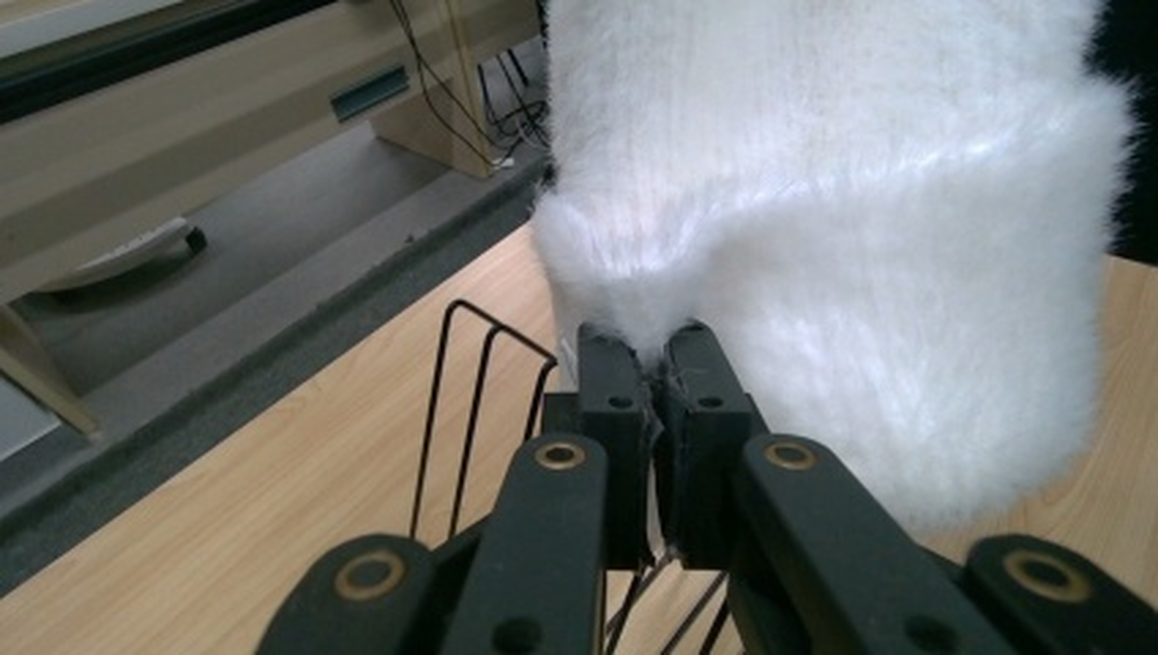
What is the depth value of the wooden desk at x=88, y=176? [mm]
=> ~1062 millimeters
